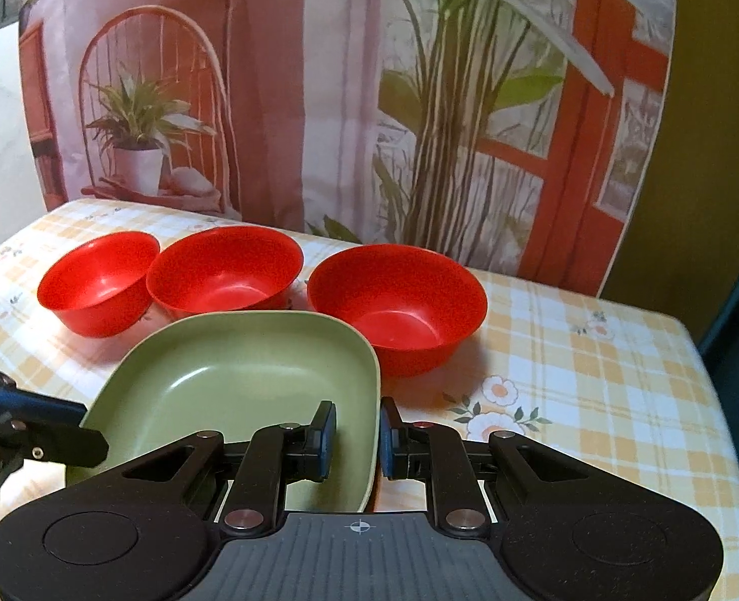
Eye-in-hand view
lens-to-surface at (371,126) distance:
0.402 m.
lens-to-table at (600,386) distance:
0.251 m.
lens-to-surface at (626,232) distance:
0.349 m.
lens-to-surface at (625,492) distance:
0.054 m.
